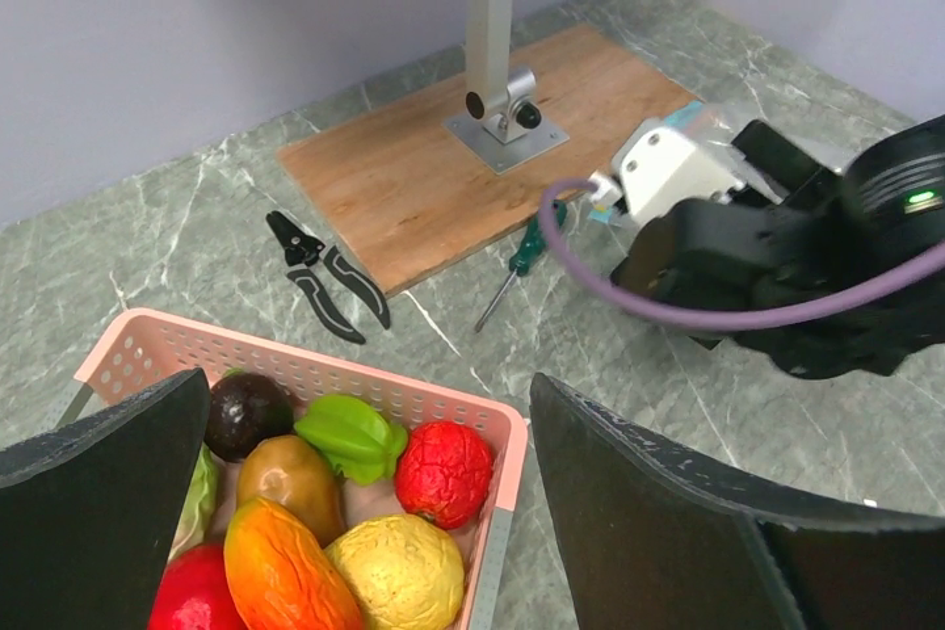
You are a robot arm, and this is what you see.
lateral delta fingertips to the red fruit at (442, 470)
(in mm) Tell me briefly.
For the red fruit at (442, 470): 39 mm right.

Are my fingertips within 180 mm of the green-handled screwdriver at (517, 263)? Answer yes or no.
No

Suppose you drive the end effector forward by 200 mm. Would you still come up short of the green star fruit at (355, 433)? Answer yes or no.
No

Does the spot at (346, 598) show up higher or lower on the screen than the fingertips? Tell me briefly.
In the picture, the spot at (346, 598) appears lower than the fingertips.

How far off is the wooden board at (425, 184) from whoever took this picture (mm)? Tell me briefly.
Approximately 566 mm.

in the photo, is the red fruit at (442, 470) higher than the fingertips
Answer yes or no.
No.

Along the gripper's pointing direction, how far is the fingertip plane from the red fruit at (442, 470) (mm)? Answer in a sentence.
I'd say 70 mm.

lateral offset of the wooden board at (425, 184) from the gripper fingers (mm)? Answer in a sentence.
My estimate is 38 mm right.

